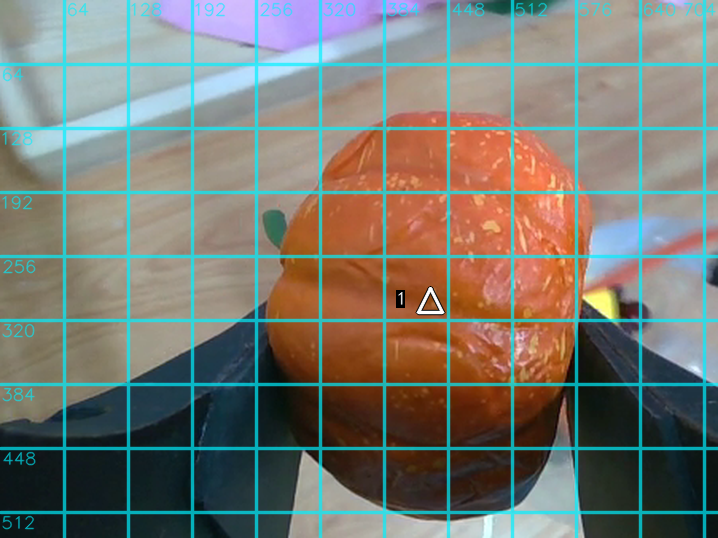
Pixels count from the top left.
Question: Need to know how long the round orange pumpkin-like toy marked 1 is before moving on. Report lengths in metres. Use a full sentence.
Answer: Lengthwise, the round orange pumpkin-like toy marked 1 comes in at around 0.07 meters.

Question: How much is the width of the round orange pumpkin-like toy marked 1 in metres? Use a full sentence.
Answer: The span of the round orange pumpkin-like toy marked 1 from edge to edge is 0.05 meters.

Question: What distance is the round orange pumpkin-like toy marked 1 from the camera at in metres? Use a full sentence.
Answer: In this image, the depth of the round orange pumpkin-like toy marked 1 is roughly 0.10 meters.

